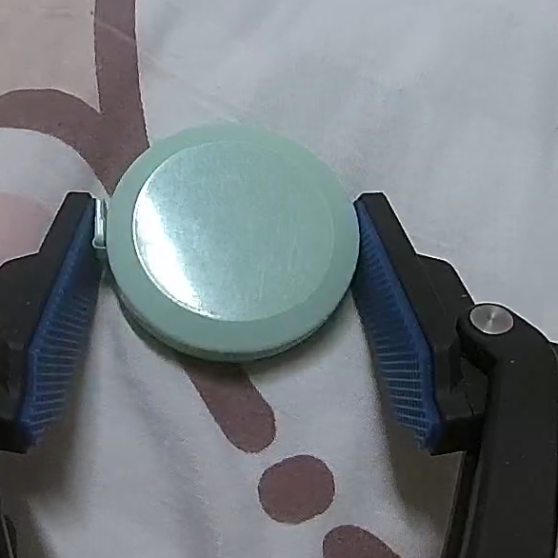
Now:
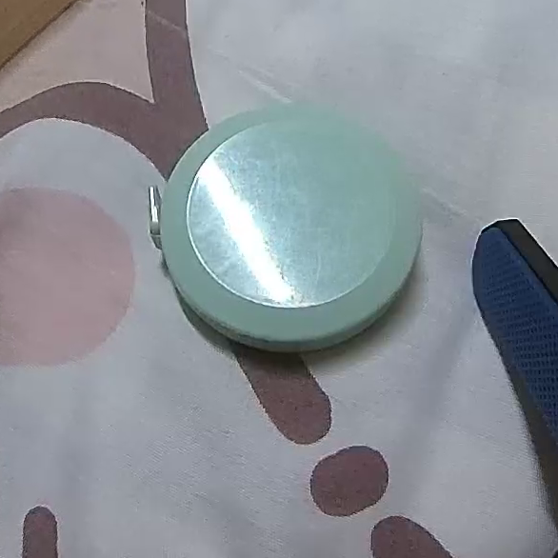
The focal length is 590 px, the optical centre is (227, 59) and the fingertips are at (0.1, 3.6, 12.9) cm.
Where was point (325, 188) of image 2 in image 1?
[268, 206]
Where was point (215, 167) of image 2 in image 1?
[160, 181]
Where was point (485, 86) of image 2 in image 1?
[424, 110]
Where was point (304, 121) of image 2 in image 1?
[248, 140]
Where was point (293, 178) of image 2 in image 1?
[237, 196]
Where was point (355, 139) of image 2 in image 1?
[297, 159]
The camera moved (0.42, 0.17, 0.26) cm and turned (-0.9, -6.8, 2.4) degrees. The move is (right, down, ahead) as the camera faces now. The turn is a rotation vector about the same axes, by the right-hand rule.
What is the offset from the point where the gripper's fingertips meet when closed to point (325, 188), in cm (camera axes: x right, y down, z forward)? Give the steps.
Same point in image 1: (268, 206)
Lens distortion: small
Corrected for the turn = (268, 206) rotated by (0.9, 6.8, -2.4) degrees = (345, 195)
Parallax in x = 345 − 325 = 20 px
Pixels from centre = 345 − 227 = 118 px
Depth = (focal length × move right − pixels from centre × move ahead) / parallax = (590 × 0.42 − 118 × 0.26) / 20 = (247.8 − 30.68) / 20 = 217.12 / 20 = 10.9 cm
Right of the camera = (x − centre x) × depth / focal length = (325 − 227) × 10.9 / 590 = 1.8 cm
Down from the camera = (y − centre y) × depth / focal length = (188 − 59) × 10.9 / 590 = 2.4 cm
Offset = (right, down, depth) − fingertips = (1.8, 2.4, 10.9) − (0.1, 3.6, 12.9) = (1.7, -1.2, -2.0) cm
Between the fingers? maybe
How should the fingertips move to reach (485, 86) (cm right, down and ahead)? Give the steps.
Same point in image 1: (424, 110)
Lens distortion: too large to triangulate
Depth by eye ≈ 12.2 cm
Right of the camera ≈ 5.7 cm
Down from the camera ≈ 0.6 cm
Offset = (right, down, depth) − fingertips = (5.7, 0.6, 12.2) − (0.1, 3.6, 12.9) = (5.6, -3.0, -0.7) cm
Between the fingers? no
